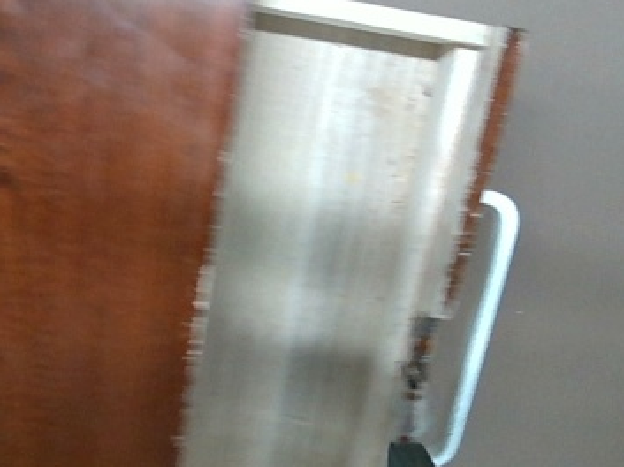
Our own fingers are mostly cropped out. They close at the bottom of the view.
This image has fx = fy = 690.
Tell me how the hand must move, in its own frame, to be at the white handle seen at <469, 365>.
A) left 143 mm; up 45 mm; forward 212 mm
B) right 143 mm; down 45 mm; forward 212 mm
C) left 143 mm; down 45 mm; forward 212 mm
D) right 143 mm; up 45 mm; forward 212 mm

B)

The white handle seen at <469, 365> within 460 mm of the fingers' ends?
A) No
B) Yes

B)

